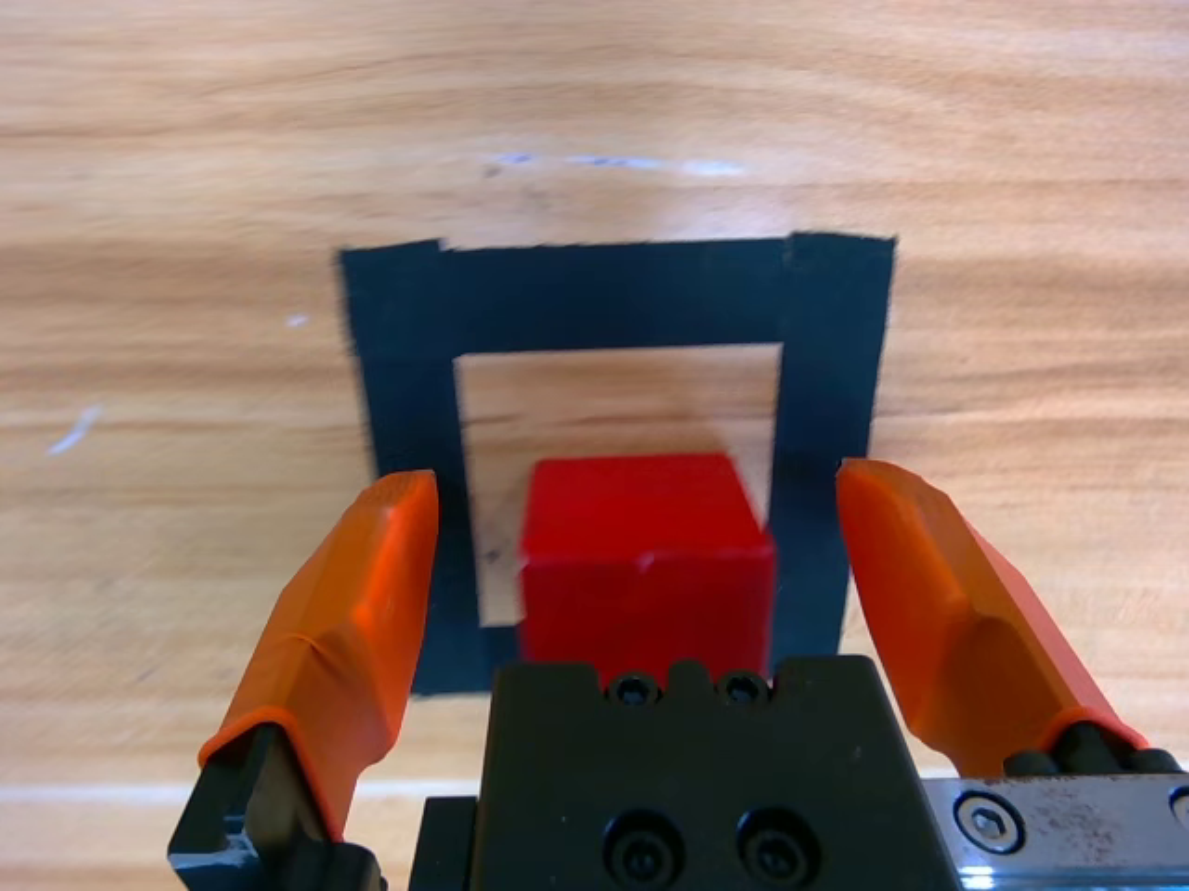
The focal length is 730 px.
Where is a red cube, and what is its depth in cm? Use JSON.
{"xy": [645, 559], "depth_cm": 11.4}
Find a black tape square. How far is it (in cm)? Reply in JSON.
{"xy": [623, 296], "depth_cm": 13.7}
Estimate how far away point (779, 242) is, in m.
0.133
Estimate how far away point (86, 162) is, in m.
0.127
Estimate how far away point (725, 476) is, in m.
0.139
